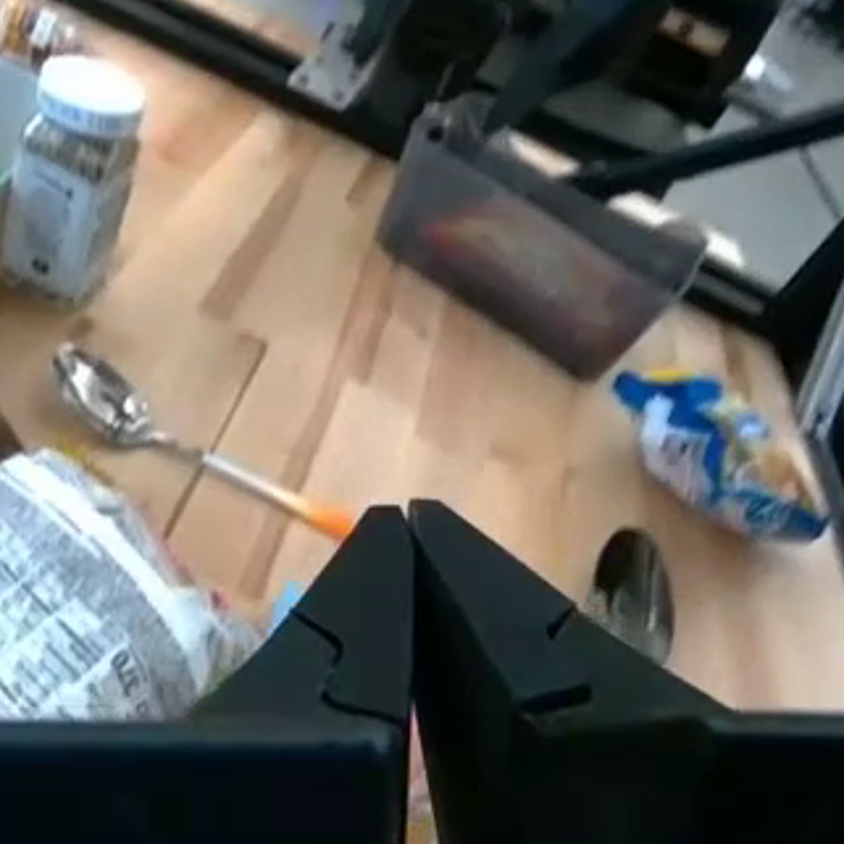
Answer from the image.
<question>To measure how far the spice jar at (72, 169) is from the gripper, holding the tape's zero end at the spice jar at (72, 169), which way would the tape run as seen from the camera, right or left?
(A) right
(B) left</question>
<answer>(A) right</answer>
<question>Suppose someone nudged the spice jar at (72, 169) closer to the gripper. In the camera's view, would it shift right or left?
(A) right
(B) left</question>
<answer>(A) right</answer>
